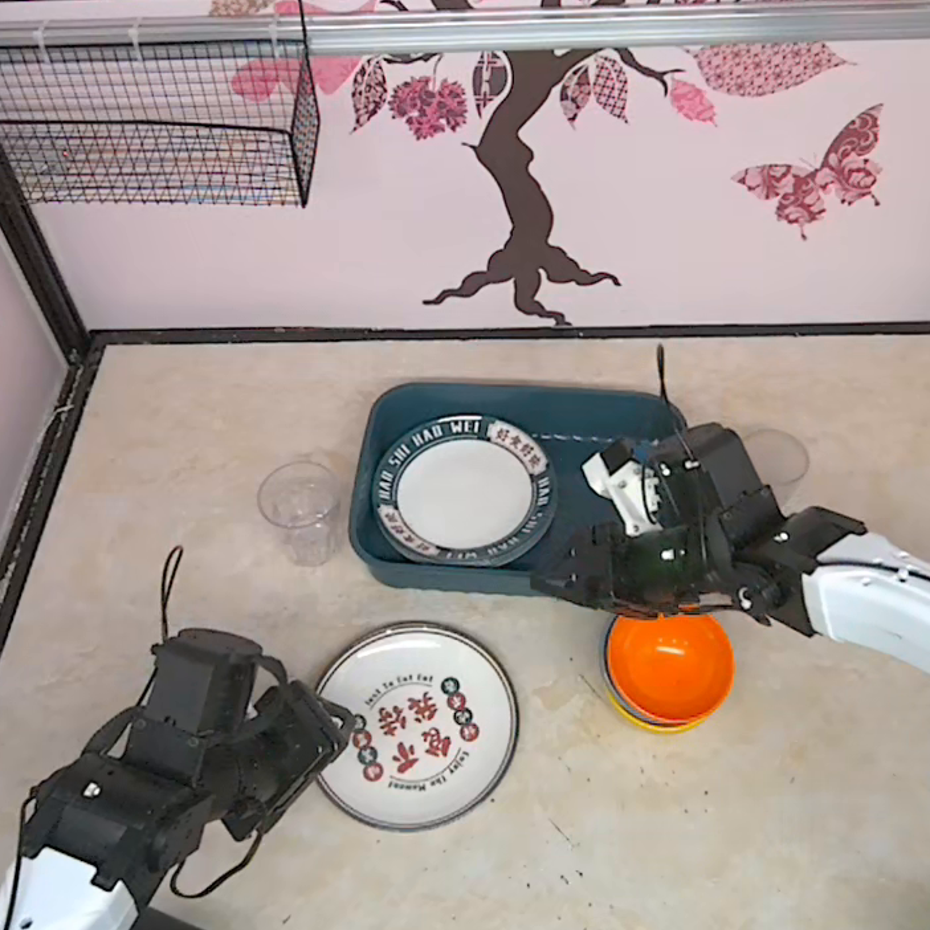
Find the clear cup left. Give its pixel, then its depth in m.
(301, 496), 1.047 m
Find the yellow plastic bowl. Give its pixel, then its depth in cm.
(651, 726), 84.9 cm
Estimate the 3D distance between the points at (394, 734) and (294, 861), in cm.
13.7
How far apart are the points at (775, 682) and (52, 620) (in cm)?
73.7
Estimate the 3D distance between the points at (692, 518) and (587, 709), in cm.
29.5
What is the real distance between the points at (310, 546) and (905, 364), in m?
0.76
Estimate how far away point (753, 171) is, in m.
1.12
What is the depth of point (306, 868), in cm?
84.3
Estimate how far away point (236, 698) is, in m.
0.63
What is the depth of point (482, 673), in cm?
92.8
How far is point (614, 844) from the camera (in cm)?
84.8
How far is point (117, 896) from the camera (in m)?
0.52
